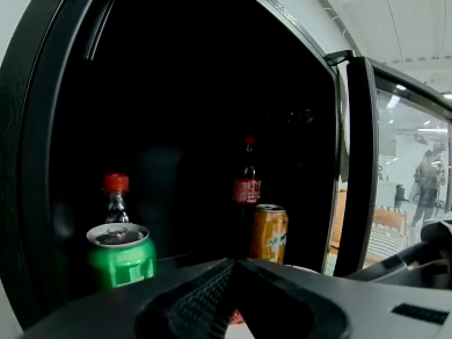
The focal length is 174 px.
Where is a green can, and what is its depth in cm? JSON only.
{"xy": [120, 252], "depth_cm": 10.9}
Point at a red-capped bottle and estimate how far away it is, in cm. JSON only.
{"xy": [115, 199], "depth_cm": 17.2}
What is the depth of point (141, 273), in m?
0.117
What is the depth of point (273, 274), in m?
0.083
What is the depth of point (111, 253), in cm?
10.5
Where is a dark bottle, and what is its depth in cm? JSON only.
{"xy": [249, 178], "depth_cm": 32.2}
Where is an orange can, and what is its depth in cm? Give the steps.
Position in the image: (269, 232)
Edge pixels: (251, 231), (287, 235)
Apparent size = sqrt((287 - 251)^2 + (235 - 231)^2) = 36 px
Physical size: about 5.9 cm
Depth = focal length * physical size / apparent size = 174 * 5.9 / 36 = 28.5 cm
